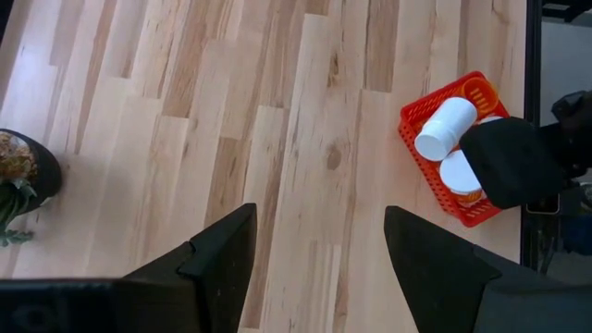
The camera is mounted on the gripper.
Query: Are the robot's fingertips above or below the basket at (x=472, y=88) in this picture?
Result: The robot's fingertips appear below the basket at (x=472, y=88) in the picture.
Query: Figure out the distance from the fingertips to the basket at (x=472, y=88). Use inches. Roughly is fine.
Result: 13in.
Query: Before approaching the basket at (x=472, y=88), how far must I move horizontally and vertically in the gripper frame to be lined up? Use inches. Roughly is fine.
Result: It's 8in to the right and 1in up.
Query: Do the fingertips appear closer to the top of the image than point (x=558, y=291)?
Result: Yes.
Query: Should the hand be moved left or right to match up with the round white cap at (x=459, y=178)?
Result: Looks like right.
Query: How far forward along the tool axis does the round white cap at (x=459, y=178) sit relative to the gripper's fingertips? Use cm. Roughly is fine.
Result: Something like 18cm.
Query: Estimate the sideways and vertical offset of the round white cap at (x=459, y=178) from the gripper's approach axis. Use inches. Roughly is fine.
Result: Shift 6in to the right and 2in down.
